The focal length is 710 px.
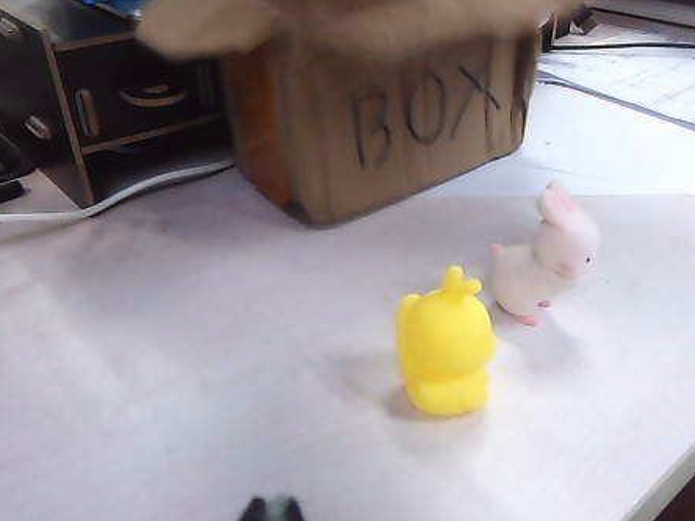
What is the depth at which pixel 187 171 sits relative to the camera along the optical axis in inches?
19.50

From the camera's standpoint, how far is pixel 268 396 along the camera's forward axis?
12.56 inches

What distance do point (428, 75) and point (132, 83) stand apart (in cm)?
18.4

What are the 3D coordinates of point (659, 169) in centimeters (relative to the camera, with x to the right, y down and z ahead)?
(21.1, -6.2, 48.1)

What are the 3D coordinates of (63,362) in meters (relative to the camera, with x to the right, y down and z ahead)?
(-0.137, 0.049, 0.345)

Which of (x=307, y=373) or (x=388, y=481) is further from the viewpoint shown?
(x=307, y=373)

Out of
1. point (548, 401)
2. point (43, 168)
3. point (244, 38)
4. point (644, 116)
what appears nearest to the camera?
point (548, 401)

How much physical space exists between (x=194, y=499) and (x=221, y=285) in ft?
0.461

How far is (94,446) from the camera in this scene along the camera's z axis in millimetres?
299

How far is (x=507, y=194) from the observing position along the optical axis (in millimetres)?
462

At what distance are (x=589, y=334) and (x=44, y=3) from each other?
1.301 ft

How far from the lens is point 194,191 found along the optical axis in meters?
0.488

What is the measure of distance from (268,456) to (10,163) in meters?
0.361

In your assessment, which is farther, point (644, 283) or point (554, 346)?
point (644, 283)

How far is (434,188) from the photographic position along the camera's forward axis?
0.476 meters

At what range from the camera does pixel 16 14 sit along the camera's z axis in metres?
0.427

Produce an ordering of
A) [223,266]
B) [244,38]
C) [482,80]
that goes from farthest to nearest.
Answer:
[482,80], [223,266], [244,38]

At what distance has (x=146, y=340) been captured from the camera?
0.356 m

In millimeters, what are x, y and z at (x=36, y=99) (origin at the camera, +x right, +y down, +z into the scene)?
(-198, -103, 453)

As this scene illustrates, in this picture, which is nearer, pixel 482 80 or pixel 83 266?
pixel 83 266

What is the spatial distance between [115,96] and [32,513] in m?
0.257

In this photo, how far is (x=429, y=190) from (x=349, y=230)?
0.072 metres

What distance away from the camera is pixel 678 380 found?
1.034ft
